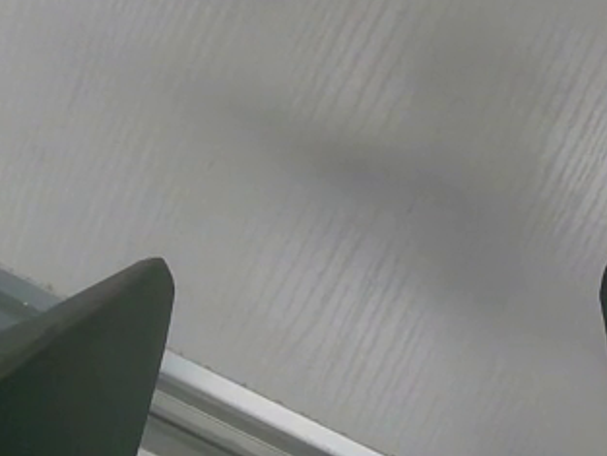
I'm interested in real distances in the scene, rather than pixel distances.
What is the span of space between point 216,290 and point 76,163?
0.067 metres

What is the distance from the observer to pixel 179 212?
0.277 metres

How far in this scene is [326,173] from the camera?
264mm

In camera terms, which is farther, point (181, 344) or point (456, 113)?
point (181, 344)

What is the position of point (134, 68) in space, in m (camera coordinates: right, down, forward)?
(-0.058, -0.056, 0.270)

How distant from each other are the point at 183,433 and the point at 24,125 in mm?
128

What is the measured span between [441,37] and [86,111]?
5.03 inches

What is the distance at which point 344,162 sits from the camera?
0.262m

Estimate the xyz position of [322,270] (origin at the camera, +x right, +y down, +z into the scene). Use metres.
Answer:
(0.007, 0.015, 0.271)

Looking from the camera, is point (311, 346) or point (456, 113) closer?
point (456, 113)

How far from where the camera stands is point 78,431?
11.5cm

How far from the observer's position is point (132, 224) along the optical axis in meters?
0.281

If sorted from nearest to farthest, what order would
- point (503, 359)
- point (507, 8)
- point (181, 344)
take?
point (507, 8)
point (503, 359)
point (181, 344)

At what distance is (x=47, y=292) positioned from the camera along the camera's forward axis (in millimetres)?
293

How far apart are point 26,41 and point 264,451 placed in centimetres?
17.2

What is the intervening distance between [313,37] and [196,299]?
103 mm

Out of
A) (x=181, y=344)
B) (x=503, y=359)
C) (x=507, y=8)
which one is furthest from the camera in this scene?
(x=181, y=344)

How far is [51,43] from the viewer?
27.4 cm

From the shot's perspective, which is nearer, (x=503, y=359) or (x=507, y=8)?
(x=507, y=8)

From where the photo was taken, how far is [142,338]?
0.464 feet

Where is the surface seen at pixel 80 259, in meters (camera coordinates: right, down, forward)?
(-0.081, 0.011, 0.288)

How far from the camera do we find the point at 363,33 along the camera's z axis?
25.3 centimetres

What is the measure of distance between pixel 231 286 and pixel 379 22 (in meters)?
0.107
